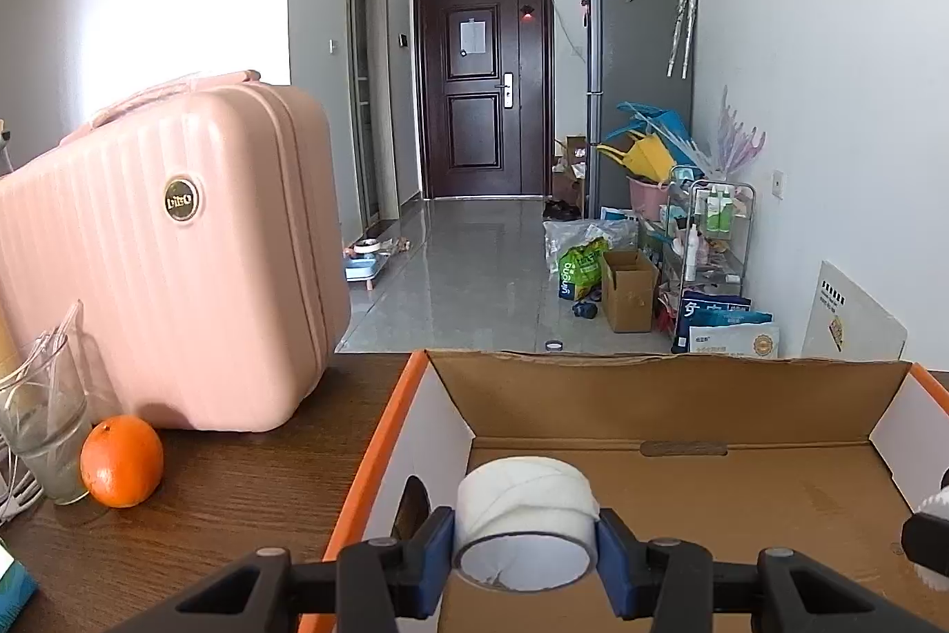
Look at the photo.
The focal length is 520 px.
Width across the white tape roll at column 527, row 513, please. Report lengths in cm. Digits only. 3.8
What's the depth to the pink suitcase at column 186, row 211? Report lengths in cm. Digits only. 23.3
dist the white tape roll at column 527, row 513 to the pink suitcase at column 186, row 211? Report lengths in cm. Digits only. 25.5
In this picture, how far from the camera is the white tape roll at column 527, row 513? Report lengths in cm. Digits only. 13.3
